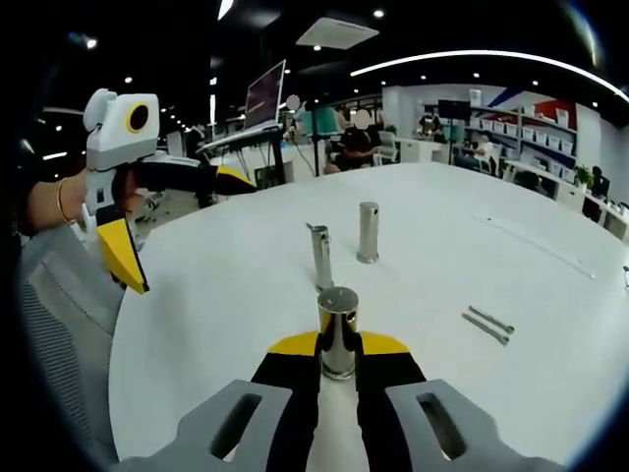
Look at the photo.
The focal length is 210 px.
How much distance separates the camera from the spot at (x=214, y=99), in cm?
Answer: I'd say 355.8 centimeters.
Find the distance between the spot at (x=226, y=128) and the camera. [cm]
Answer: Around 404.1 centimeters.
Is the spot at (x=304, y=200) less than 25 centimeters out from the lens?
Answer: no
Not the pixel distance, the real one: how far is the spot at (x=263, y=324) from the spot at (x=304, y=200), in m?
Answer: I get 0.316 meters.
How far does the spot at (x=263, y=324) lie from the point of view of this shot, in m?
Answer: Maybe 0.159 meters.
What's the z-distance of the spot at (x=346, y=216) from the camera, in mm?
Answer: Depth: 340 millimeters.
